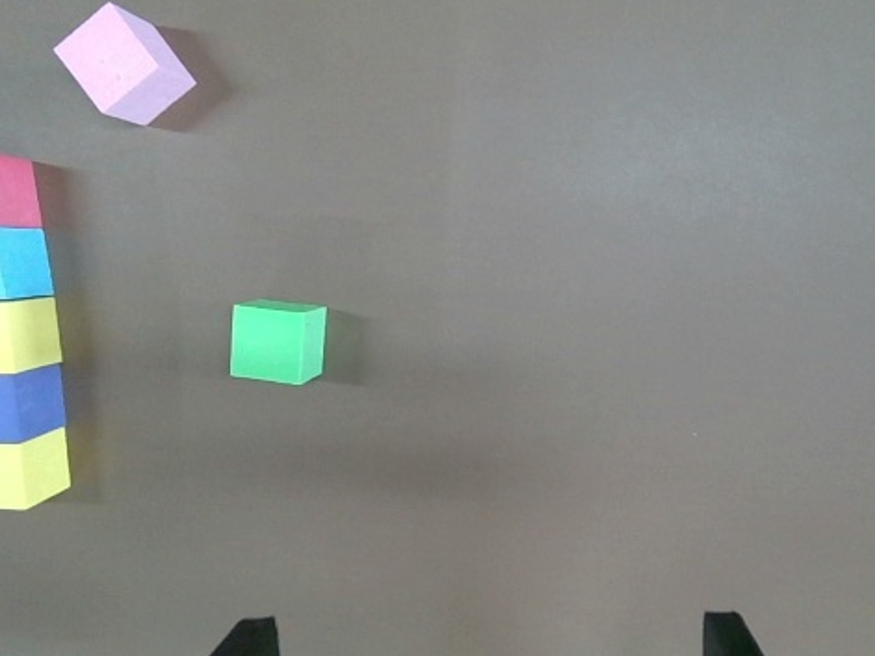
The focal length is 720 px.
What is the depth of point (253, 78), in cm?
61.5
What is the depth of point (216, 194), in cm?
63.2
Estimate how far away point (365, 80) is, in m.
0.613
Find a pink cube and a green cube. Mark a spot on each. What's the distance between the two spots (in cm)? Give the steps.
Pink cube: at (119, 60), depth ≈ 55.5 cm
Green cube: at (277, 344), depth ≈ 59.2 cm
Gap in the image plane ≈ 24.7 cm
Depth gap = 59.2 - 55.5 = 3.7 cm
Total distance = √(gap in the image plane² + depth gap²) = √(24.7² + 3.7²) = 25.0 cm
